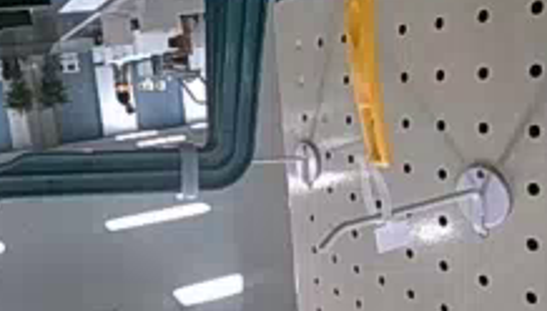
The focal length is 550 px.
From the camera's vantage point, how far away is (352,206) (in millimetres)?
424

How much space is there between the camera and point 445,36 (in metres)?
0.33

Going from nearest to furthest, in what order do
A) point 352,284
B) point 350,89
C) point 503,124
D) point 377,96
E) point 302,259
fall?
point 377,96 → point 503,124 → point 350,89 → point 352,284 → point 302,259

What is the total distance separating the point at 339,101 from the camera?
1.366 ft

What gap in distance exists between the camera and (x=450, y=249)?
34.4cm

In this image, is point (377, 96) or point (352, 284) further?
point (352, 284)

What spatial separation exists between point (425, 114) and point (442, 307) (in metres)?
0.12

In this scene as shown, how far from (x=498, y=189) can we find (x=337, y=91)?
148 mm

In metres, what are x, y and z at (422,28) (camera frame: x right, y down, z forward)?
(0.084, -0.073, 0.340)

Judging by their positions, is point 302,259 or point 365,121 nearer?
point 365,121

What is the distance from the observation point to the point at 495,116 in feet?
1.00

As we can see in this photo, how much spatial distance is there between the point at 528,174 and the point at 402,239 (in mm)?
68

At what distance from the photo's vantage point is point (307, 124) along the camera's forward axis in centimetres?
45.8

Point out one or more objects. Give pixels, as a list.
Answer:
- teal handle (239, 8)

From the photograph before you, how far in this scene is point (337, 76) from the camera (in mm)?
416

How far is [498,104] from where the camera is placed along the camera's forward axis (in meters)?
0.30

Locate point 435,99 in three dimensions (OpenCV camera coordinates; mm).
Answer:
(91, -32, 338)

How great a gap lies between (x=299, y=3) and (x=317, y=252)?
20.5 centimetres
